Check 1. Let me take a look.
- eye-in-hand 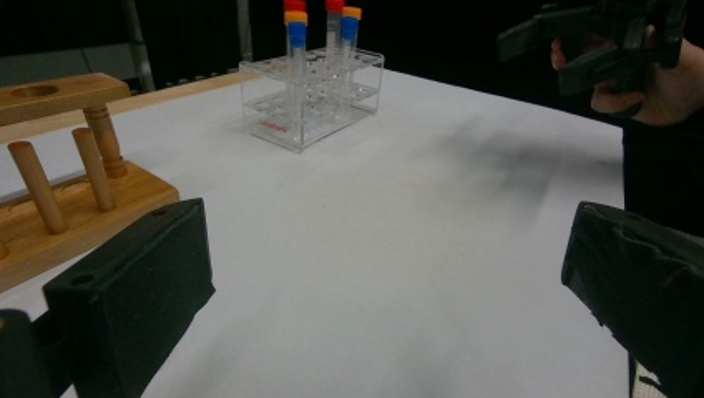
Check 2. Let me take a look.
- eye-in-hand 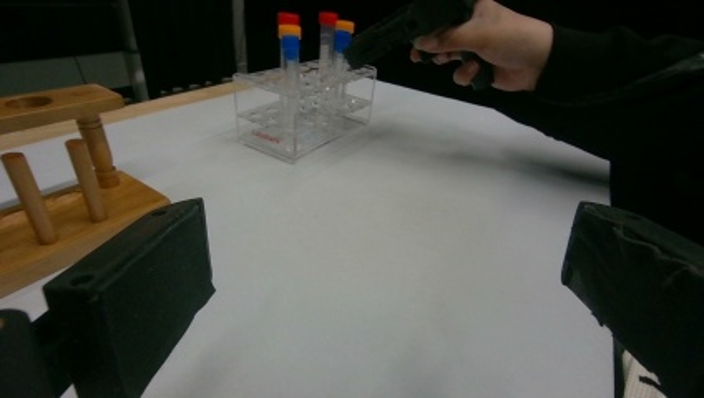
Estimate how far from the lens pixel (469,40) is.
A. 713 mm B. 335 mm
B. 335 mm

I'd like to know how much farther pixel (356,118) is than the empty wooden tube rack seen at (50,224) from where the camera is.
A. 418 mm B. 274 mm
B. 274 mm

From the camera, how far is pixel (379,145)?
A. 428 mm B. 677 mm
A. 428 mm

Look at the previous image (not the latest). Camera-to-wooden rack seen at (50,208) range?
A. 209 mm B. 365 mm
A. 209 mm

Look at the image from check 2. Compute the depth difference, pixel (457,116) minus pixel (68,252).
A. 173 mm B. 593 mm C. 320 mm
C. 320 mm

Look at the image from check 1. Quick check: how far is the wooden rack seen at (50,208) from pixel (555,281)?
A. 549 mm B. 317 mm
B. 317 mm

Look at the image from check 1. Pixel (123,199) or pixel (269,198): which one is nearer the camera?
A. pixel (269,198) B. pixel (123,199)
B. pixel (123,199)

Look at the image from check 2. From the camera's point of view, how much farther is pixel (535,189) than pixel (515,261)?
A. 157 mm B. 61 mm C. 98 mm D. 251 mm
C. 98 mm

